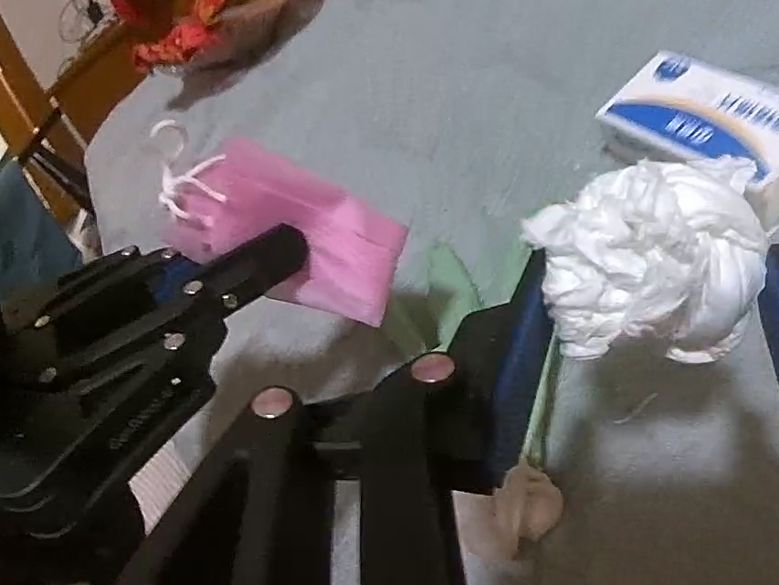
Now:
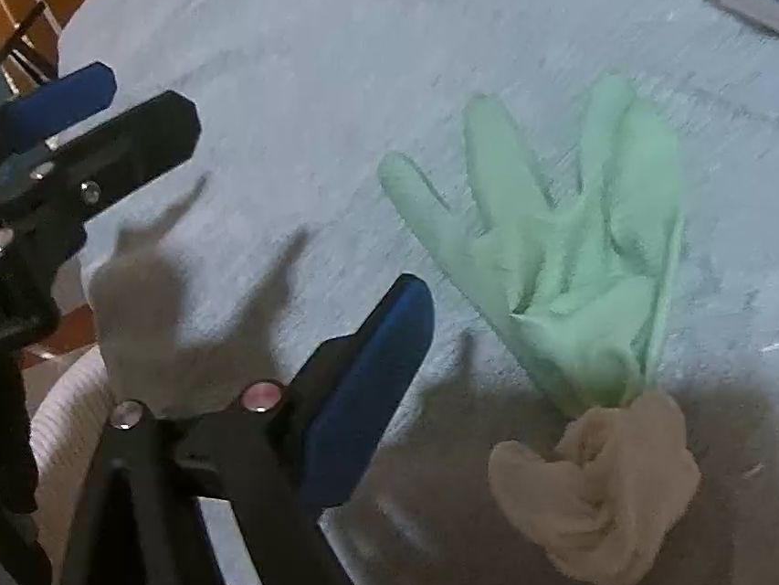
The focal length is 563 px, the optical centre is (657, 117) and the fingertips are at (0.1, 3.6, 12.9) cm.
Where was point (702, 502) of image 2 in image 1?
[568, 518]
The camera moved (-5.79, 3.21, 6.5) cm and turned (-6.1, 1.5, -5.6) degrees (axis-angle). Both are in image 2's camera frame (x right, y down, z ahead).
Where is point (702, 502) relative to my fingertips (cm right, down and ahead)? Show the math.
Same point in image 1: (568, 518)
Lens distortion: too large to triangulate
Depth by eye ≈ 11.0 cm
Right of the camera ≈ 1.1 cm
Down from the camera ≈ 9.1 cm
From the fingertips = (right, down, depth) − fingertips = (1.1, 9.1, 11.0) − (0.1, 3.6, 12.9) = (1.0, 5.5, -1.9) cm
Between the fingers? no
